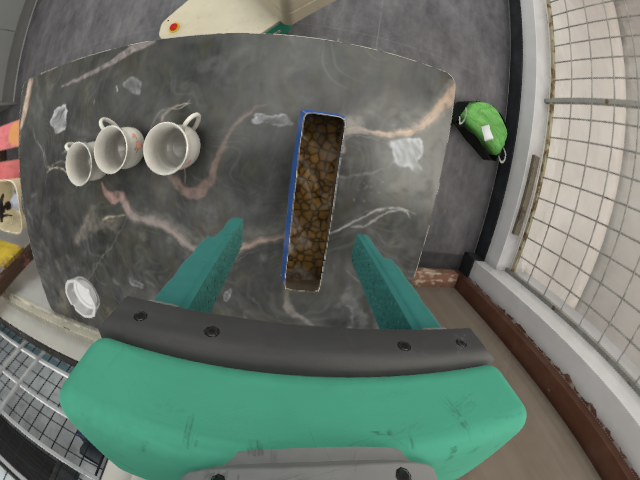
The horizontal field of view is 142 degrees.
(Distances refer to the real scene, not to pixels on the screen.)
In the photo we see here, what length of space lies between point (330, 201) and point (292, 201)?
0.064m

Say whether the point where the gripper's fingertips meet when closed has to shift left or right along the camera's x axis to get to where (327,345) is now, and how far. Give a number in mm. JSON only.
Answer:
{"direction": "right", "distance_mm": 19}

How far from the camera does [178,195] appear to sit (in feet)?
1.176

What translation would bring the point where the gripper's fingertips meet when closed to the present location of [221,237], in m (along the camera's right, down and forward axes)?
(-0.044, -0.001, -0.054)

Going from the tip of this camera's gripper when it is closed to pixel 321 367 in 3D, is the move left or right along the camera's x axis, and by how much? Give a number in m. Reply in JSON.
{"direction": "right", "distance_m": 0.018}

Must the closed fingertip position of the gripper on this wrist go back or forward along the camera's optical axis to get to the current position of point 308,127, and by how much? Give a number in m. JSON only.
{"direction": "forward", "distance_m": 0.087}

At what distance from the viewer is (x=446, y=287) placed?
4.302 feet

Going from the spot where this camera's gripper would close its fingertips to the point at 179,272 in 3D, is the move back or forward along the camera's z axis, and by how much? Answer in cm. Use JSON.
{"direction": "back", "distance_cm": 9.9}

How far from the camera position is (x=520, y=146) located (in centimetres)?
96.7

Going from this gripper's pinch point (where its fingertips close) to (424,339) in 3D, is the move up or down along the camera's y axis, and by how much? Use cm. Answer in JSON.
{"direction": "down", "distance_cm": 3.4}

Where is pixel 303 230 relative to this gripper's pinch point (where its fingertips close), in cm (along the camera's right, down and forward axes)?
(-0.4, -1.2, 12.1)

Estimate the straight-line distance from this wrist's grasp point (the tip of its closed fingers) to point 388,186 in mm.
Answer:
226

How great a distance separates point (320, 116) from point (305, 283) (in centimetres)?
21.3

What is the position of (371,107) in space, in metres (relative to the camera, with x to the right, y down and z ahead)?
(0.074, -0.191, 0.334)

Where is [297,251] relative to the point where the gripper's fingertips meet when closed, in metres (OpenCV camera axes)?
(-0.012, 0.015, 0.122)

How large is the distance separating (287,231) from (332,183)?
0.269ft

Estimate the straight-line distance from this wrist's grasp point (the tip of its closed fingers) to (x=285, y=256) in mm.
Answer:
97

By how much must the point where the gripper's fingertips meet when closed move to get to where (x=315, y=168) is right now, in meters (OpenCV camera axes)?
(0.012, -0.088, 0.101)

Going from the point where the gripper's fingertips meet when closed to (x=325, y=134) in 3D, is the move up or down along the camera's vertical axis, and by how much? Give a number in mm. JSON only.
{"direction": "up", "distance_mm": 129}

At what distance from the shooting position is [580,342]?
0.565 meters
